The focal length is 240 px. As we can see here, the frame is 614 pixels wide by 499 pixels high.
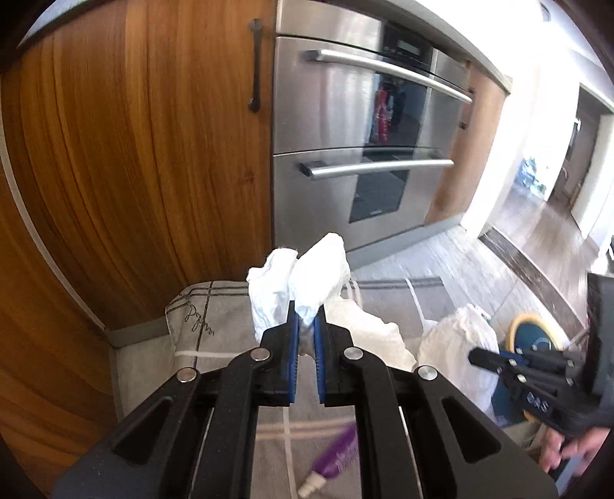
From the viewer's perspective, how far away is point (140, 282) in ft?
1.310

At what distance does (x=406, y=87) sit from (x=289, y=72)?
28.0 cm

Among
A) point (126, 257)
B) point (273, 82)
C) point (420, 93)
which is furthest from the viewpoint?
point (420, 93)

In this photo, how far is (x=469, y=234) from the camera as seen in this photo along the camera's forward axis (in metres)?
1.008

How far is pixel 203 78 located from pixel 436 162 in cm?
58.9

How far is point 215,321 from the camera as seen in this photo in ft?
1.173

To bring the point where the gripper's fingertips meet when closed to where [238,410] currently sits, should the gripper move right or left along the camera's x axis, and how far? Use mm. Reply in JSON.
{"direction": "left", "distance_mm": 18}

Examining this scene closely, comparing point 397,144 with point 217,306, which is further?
point 397,144

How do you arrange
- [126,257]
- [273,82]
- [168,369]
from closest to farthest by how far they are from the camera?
[273,82]
[126,257]
[168,369]

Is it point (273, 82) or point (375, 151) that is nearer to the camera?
point (273, 82)

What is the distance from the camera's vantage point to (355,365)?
7.1 cm

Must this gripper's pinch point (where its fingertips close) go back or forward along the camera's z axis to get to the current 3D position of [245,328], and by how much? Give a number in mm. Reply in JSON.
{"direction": "forward", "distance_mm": 224}

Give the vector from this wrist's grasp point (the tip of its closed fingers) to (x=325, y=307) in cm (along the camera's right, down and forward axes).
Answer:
(1.1, -0.7, -1.6)

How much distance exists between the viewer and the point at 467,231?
1.023m

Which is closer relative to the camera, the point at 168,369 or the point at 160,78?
the point at 160,78

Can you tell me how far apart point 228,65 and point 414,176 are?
21.82 inches

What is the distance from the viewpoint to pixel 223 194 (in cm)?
38.1

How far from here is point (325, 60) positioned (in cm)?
26.3

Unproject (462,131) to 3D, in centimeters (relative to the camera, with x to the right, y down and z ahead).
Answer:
(52.0, -39.5, 56.8)

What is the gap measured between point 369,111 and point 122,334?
0.783 m

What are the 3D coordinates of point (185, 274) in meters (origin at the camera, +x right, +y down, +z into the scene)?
(-0.248, 0.047, 0.449)

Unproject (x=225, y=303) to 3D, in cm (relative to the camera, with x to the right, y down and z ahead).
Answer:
(-13.7, 8.9, 38.7)

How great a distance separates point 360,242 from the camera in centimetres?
68.4

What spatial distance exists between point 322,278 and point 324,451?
269 millimetres

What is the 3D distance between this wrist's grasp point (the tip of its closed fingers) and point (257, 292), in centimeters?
3.0

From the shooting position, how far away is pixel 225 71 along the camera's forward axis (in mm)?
247

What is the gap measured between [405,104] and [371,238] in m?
0.403
